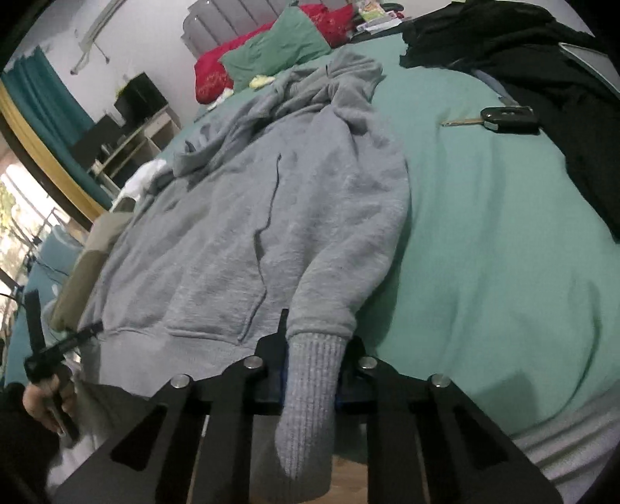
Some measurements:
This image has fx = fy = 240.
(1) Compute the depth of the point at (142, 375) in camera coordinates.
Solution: 0.127 m
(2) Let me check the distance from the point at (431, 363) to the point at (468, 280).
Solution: 0.045 m
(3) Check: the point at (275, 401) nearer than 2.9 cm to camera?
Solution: Nope
